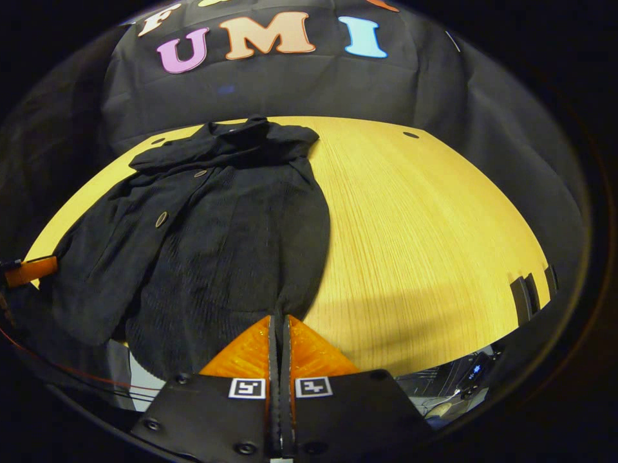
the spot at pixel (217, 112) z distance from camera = 75 cm.
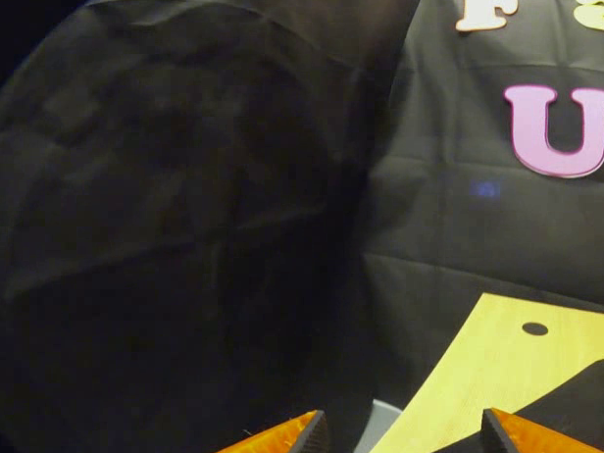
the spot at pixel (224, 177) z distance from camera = 44 cm.
